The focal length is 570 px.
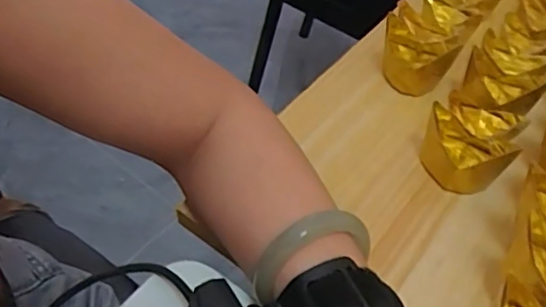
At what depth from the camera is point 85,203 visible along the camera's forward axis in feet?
3.96

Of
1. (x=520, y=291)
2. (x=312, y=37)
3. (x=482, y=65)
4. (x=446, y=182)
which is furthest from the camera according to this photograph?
(x=312, y=37)

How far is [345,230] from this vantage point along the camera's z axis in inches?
11.16

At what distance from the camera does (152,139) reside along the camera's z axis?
0.994 feet

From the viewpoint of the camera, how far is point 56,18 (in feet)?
0.76

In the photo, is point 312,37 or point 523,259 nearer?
point 523,259

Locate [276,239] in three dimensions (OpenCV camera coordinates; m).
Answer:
(0.002, 0.042, 0.281)

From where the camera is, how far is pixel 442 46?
417 millimetres

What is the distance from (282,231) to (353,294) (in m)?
0.05

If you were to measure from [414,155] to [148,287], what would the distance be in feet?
0.64

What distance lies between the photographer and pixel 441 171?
0.36 meters

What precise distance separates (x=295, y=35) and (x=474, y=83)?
120.6cm

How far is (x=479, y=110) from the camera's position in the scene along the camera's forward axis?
0.39 m

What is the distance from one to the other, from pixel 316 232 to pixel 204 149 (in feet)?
0.24

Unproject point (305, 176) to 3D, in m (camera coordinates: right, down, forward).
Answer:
(0.017, 0.012, 0.309)

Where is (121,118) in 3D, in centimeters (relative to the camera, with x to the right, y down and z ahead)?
(-7.5, -1.7, 28.3)

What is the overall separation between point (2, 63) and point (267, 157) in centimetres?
13.5

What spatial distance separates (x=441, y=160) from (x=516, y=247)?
0.09 meters

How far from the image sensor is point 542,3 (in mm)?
476

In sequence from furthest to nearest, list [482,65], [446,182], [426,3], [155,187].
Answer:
[155,187], [426,3], [482,65], [446,182]

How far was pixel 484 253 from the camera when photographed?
0.35 metres

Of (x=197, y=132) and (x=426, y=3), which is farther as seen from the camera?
(x=426, y=3)

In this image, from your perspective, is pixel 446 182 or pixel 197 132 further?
pixel 446 182
